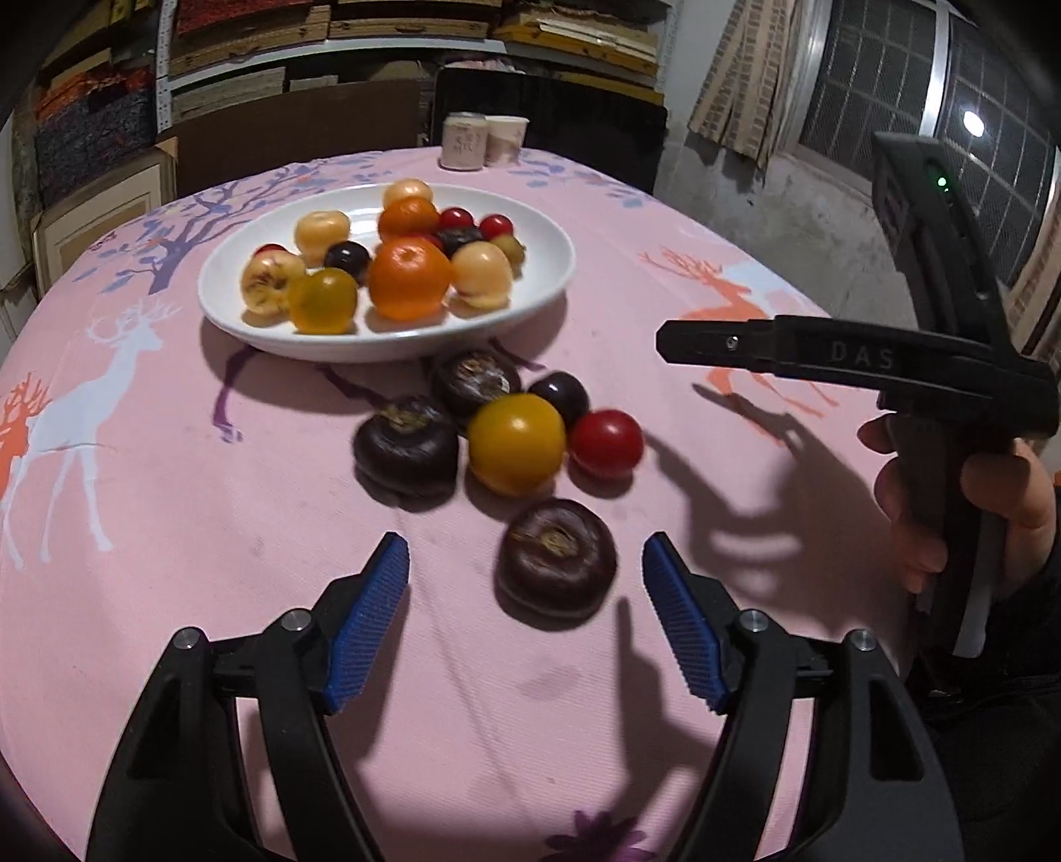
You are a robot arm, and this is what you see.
Report the depth value at the paper cup.
A. 1050 mm B. 2261 mm C. 487 mm
-> C
What does the yellow tomato at (517,441) measure across?
A. 68 mm B. 35 mm
-> B
What's the distance to the white oval plate from the camera position?
A. 33 mm B. 345 mm C. 73 mm D. 158 mm
-> D
Depth to the yellow tomato at (517,441), please.
A. 141 mm B. 269 mm
-> A
